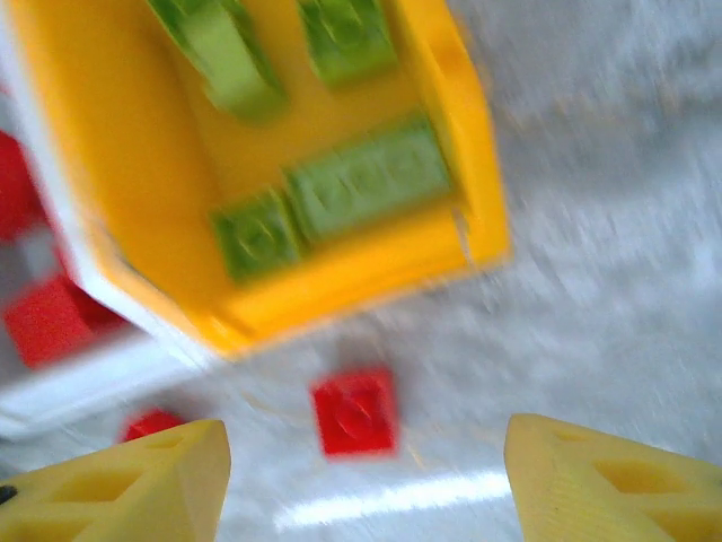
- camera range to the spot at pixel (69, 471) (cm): 7
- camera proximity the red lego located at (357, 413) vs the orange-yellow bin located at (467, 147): orange-yellow bin
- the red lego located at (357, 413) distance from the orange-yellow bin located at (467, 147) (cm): 12
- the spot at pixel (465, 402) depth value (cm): 19
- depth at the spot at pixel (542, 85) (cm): 18
